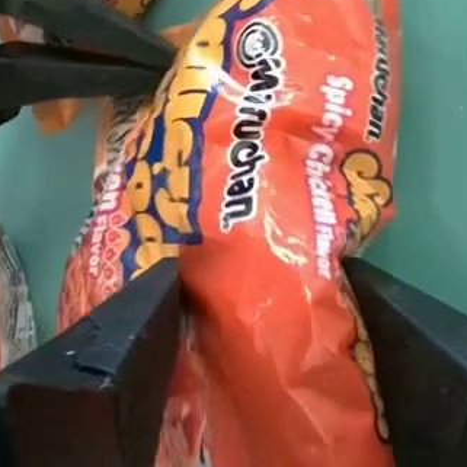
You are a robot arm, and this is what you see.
Tell me the horizontal and vertical moves to align the end effector with the orange-red Spicy Chicken packet seen at (250, 159). Answer in centimeters.
left: 0.6, up: 3.2
